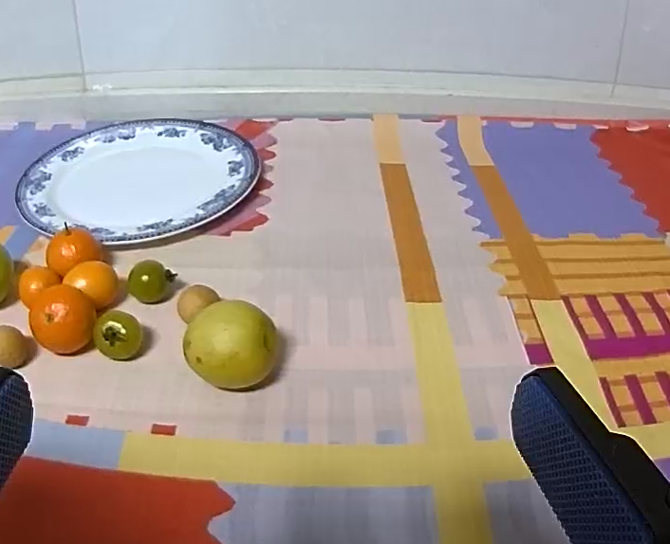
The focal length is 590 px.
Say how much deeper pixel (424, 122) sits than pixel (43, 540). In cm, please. 35.0 cm
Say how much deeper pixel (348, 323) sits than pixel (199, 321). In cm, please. 6.2 cm
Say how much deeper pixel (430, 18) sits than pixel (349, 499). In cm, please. 26.9 cm
